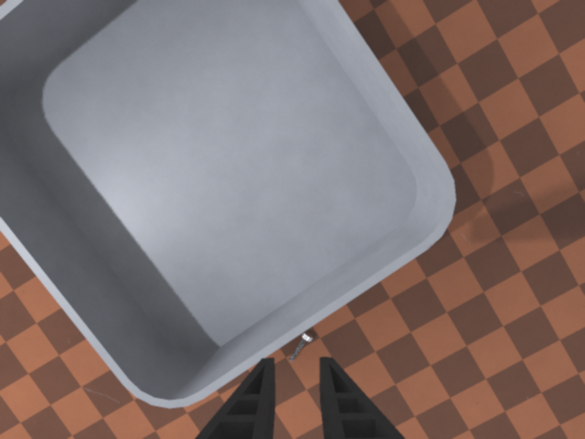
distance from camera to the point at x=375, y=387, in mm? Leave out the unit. 360
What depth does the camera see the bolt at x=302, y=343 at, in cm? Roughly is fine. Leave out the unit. 35
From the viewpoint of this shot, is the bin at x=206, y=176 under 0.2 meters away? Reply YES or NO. NO.
